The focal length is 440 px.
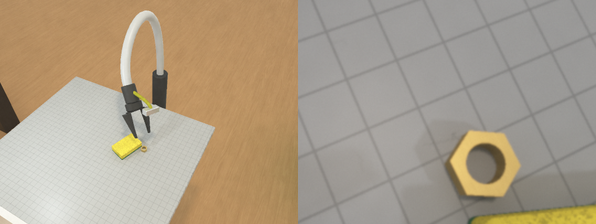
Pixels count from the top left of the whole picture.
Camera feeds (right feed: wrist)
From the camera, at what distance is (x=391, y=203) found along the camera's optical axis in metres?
0.182

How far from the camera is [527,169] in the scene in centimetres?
19.6

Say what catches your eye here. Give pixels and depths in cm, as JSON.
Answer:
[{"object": "nut", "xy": [499, 154], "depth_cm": 18.6}]

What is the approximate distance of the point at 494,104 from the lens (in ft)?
0.653

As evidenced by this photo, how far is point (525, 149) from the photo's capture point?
0.197m

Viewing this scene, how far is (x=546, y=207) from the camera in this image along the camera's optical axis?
194 mm

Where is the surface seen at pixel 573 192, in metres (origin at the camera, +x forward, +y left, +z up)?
(0.197, -0.057, -0.036)

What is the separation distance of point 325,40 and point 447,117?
0.209ft

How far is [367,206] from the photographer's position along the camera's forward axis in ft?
0.590

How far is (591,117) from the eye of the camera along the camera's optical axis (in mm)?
207

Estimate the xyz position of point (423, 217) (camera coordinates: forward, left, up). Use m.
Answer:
(0.183, 0.010, -0.044)

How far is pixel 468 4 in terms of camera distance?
0.207 meters
